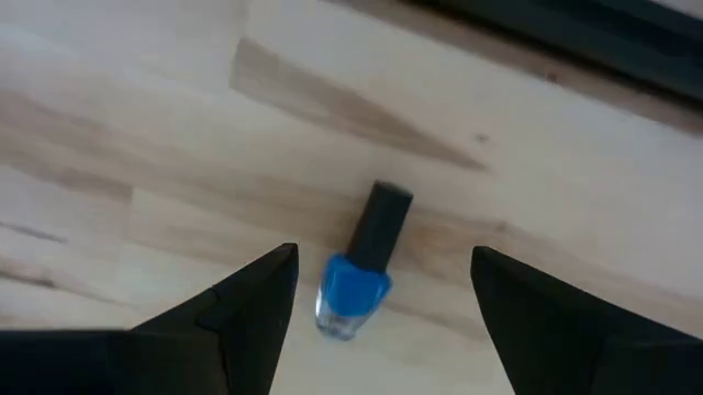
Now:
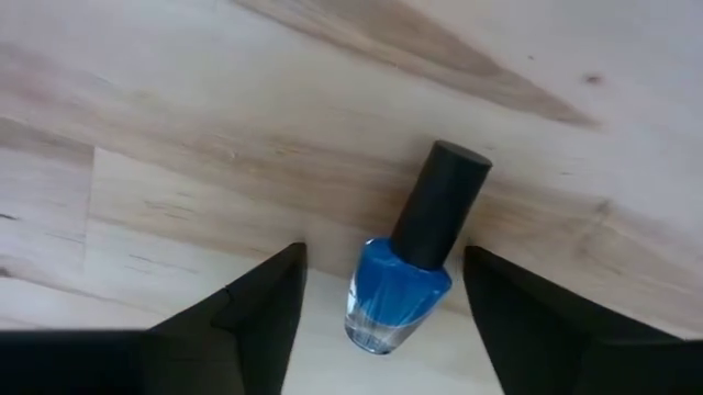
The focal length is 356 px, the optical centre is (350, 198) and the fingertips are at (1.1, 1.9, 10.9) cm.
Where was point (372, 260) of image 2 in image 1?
[335, 268]
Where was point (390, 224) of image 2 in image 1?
[345, 240]
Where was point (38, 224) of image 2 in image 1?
[81, 245]
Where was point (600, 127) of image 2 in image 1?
[491, 171]
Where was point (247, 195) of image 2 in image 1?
[243, 221]
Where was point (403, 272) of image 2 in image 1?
[358, 277]
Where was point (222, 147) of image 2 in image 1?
[226, 187]
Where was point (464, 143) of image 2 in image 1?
[396, 181]
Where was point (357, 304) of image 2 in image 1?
[324, 304]
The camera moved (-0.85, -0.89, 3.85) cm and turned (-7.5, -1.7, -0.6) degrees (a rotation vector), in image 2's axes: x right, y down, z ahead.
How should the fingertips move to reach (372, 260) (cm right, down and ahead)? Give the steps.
Same point in image 1: (335, 268)
Lens distortion: small
Corrected for the turn = (335, 268) rotated by (7.5, 1.7, 0.6) degrees = (345, 220)
Shift in y = 220 − 260 = -40 px
Pixels from centre = 220 − 198 = 22 px
Depth = (focal length × move down − pixels from centre × move ahead) / shift = (356 × (-0.89) − 22 × 3.85) / (-40) = (-316.84 − 84.7) / (-40) = -401.54 / (-40) = 10.0 cm
Right of the camera = (x − centre x) × depth / focal length = (372 − 350) × 10.0 / 356 = 0.6 cm
Down from the camera = (y − centre y) × depth / focal length = (260 − 198) × 10.0 / 356 = 1.7 cm
From the fingertips = (right, down, depth) − fingertips = (0.6, 1.7, 10.0) − (1.1, 1.9, 10.9) = (-0.5, -0.2, -0.9) cm
Between the fingers? yes
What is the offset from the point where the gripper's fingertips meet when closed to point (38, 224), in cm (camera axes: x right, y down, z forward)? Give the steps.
Same point in image 1: (81, 245)
Lens distortion: small
Corrected for the turn = (81, 245) rotated by (7.5, 1.7, 0.6) degrees = (99, 195)
Shift in x = 99 − 38 = 61 px
Pixels from centre = 99 − 350 = -251 px
Depth = (focal length × move right − pixels from centre × move ahead) / shift = (356 × (-0.85) − (-251) × 3.85) / 61 = (-302.6 − (-966.35)) / 61 = 663.75 / 61 = 10.9 cm
Right of the camera = (x − centre x) × depth / focal length = (38 − 350) × 10.9 / 356 = -9.6 cm
Down from the camera = (y − centre y) × depth / focal length = (224 − 198) × 10.9 / 356 = 0.8 cm
From the fingertips = (right, down, depth) − fingertips = (-9.6, 0.8, 10.9) − (1.1, 1.9, 10.9) = (-10.7, -1.1, 0.0) cm
Between the fingers? no
